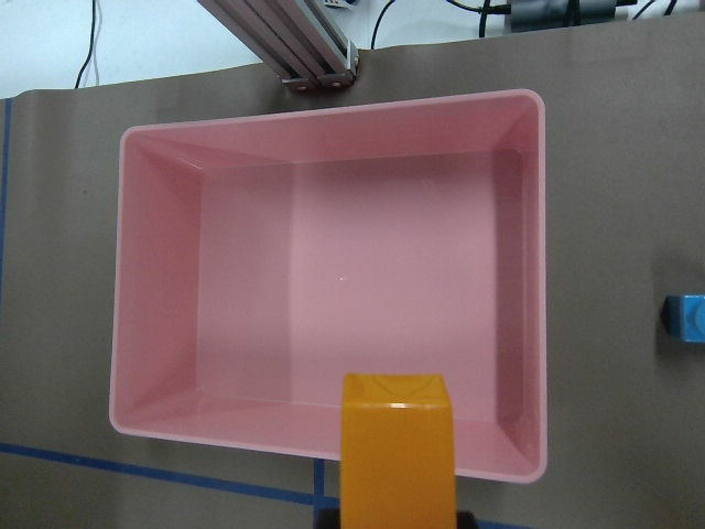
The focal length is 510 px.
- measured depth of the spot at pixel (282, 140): 418mm
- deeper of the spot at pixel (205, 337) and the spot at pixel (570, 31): the spot at pixel (205, 337)
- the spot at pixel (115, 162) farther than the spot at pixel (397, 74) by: 93mm
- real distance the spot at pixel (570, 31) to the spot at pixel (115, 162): 456mm
